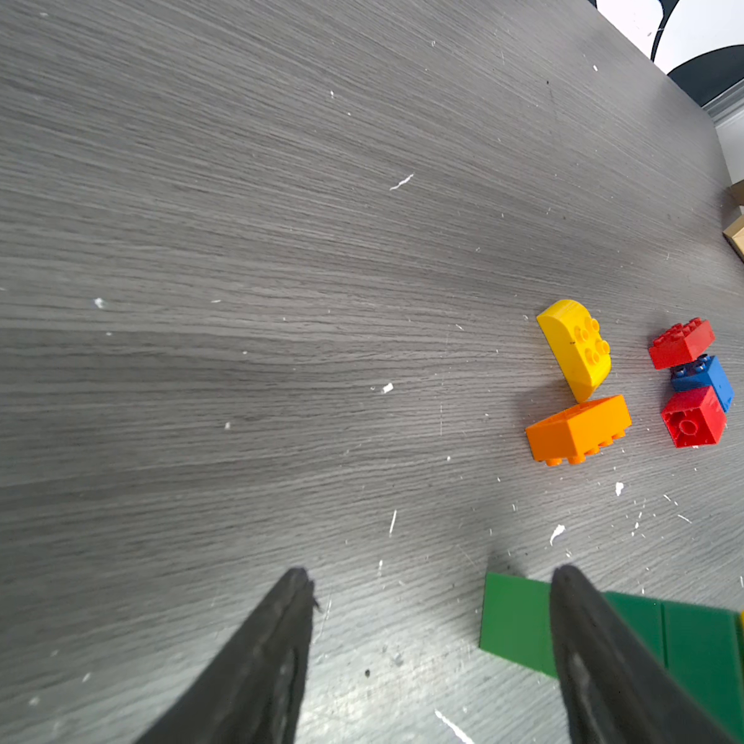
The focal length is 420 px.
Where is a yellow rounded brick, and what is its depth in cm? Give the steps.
Pixel: (575, 348)
Edges: (558, 302), (599, 385)
Apparent size = √((599 − 558)² + (385 − 302)²) = 93 px
True size ≈ 5.8 cm
Depth = focal length × true size / apparent size = 420 × 5.8 / 93 = 26.2 cm
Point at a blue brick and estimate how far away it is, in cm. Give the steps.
Pixel: (704, 380)
Edges: (676, 366), (732, 388)
Apparent size = √((732 − 676)² + (388 − 366)²) = 60 px
True size ≈ 5.1 cm
Depth = focal length × true size / apparent size = 420 × 5.1 / 60 = 35.7 cm
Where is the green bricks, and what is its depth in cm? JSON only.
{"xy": [514, 619], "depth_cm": 18.5}
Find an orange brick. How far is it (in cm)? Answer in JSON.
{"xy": [578, 428], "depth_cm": 22.8}
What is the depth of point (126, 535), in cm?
13.2
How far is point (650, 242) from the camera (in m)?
0.43
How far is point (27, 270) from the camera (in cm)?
13.4
